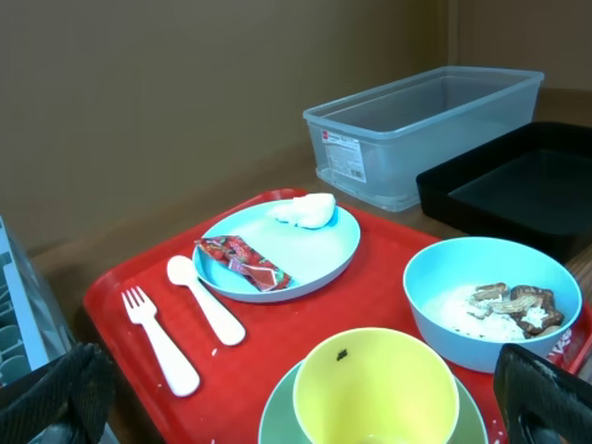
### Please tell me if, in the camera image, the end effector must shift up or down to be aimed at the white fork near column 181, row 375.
down

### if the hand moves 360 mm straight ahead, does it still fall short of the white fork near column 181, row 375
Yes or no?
no

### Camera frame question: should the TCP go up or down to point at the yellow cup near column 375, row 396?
down

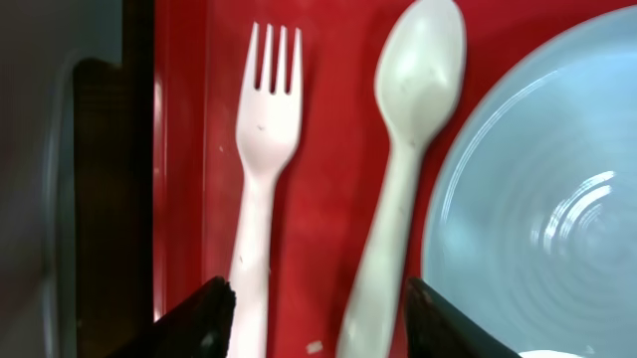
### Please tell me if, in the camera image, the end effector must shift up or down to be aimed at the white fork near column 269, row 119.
up

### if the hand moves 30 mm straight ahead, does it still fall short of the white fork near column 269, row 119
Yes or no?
yes

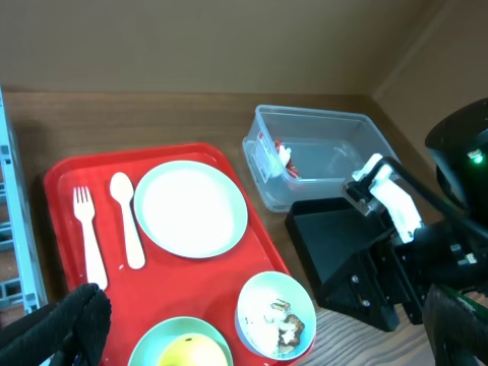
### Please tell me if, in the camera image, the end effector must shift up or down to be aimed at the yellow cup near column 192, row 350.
down

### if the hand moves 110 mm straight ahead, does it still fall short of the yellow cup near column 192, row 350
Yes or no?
yes

